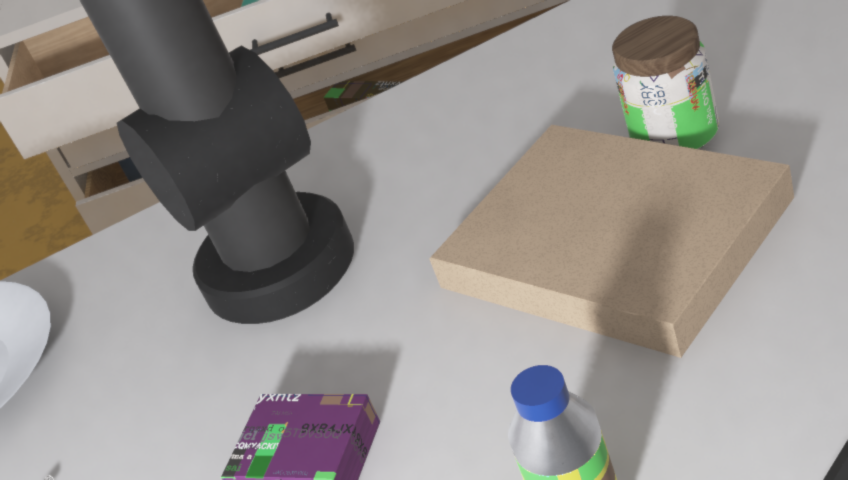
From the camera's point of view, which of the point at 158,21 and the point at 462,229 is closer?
the point at 158,21

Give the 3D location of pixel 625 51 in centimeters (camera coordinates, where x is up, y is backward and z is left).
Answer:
(14.4, -93.0, -15.3)

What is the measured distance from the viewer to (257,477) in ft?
2.604

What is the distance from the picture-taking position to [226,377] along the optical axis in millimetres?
928

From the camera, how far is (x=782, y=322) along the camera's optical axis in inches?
31.45

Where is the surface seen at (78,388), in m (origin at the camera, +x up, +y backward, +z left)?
(-0.118, -0.973, 0.275)

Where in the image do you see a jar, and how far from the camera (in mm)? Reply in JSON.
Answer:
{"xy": [665, 82], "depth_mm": 917}

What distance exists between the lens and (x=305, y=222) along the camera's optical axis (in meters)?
0.976

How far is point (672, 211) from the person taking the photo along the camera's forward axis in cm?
86.8

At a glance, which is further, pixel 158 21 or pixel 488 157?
pixel 488 157

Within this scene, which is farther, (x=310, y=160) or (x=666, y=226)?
(x=310, y=160)

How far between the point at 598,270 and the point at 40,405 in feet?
1.501

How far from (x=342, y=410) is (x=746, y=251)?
0.978ft

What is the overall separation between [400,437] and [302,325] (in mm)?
161

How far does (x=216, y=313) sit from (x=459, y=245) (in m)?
0.213

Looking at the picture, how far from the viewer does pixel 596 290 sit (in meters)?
0.829

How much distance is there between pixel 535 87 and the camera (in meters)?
1.109

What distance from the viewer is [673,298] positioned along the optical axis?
801mm
